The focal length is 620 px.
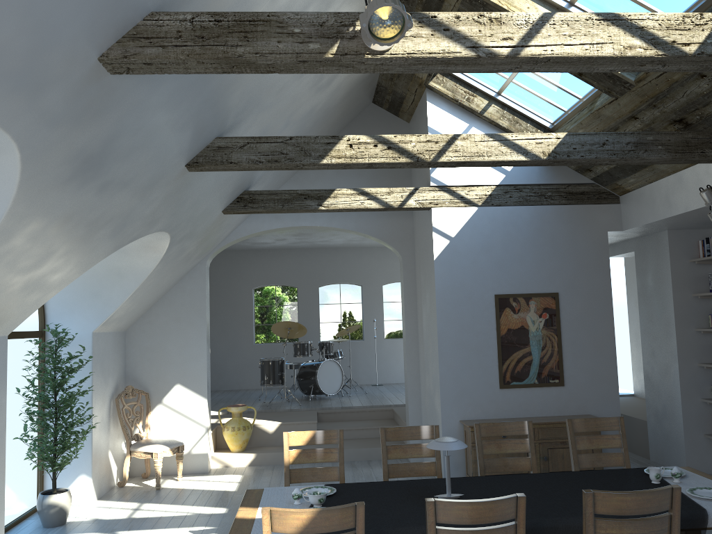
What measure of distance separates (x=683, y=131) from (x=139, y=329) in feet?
21.1

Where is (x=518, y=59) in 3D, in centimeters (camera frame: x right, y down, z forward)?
(81, -103, 306)

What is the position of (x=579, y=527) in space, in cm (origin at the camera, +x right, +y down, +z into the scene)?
(118, 138, 326)

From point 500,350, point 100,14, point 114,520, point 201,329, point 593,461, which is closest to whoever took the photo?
point 100,14

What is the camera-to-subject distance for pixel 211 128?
468cm

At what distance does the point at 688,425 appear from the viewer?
22.8 ft

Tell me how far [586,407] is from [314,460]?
3615 mm

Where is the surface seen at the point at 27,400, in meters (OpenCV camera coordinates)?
(-3.34, 1.36, 6.26)

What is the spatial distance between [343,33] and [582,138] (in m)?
2.87

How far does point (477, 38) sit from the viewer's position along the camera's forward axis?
3.03 m

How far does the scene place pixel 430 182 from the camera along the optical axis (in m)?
7.00

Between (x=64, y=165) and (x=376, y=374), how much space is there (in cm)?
1005

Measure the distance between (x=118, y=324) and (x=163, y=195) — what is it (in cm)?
289

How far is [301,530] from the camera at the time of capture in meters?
2.74

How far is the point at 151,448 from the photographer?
709 centimetres

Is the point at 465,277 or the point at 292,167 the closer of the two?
the point at 292,167

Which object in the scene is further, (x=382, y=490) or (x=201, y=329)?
(x=201, y=329)

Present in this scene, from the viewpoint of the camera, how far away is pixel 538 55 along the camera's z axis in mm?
3055

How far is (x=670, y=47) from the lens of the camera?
10.2 feet

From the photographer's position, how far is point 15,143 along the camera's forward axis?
2.94 meters

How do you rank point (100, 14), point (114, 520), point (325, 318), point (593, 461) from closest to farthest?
1. point (100, 14)
2. point (593, 461)
3. point (114, 520)
4. point (325, 318)

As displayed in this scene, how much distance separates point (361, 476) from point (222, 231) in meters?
3.40

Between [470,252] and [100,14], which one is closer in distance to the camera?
[100,14]
